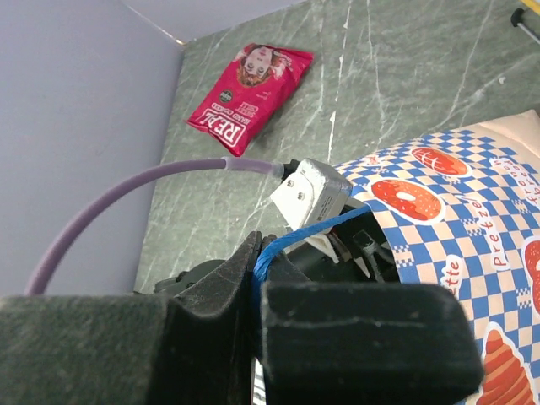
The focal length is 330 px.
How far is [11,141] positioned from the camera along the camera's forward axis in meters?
0.649

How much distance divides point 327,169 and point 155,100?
81.4 cm

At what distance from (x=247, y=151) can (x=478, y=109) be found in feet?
1.413

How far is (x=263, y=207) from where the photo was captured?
660 mm

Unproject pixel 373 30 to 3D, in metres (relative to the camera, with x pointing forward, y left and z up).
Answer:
(0.605, -0.178, 0.311)

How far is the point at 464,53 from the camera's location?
1.656 ft

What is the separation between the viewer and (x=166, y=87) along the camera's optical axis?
938 mm

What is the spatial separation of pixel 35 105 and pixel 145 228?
0.377 metres

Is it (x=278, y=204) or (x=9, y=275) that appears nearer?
(x=278, y=204)

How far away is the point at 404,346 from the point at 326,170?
195mm

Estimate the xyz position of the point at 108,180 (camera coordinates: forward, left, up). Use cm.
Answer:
(81.0, 41.2, 4.9)

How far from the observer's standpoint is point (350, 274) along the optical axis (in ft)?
0.859

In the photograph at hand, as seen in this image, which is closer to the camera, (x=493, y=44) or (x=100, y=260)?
(x=493, y=44)

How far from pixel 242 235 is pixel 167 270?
0.238 meters

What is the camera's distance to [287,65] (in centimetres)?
66.0

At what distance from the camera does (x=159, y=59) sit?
3.008 ft

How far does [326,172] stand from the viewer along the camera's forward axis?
22.2cm

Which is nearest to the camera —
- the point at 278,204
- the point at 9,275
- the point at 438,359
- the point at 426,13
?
the point at 438,359

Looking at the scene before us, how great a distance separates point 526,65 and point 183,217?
69.9 cm

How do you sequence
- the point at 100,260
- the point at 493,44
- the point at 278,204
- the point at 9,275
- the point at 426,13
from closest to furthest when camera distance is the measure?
1. the point at 278,204
2. the point at 493,44
3. the point at 426,13
4. the point at 9,275
5. the point at 100,260

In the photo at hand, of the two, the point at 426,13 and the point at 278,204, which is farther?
the point at 426,13

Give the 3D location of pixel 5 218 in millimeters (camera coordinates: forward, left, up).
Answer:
(645, 533, -37)

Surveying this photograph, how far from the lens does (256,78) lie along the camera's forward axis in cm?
68.8
